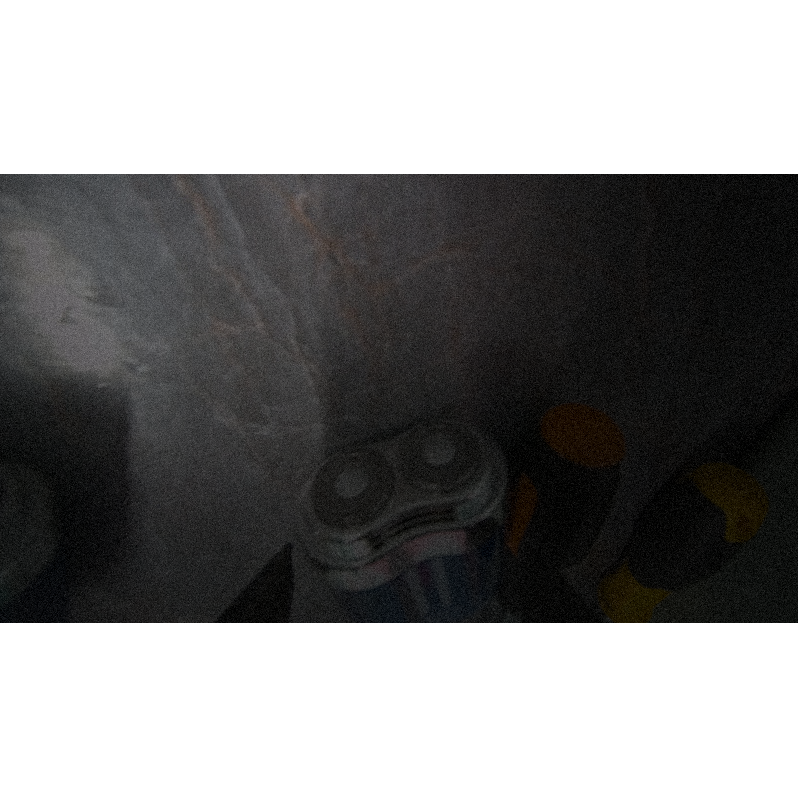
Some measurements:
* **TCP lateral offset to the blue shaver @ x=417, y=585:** right 0.4 centimeters
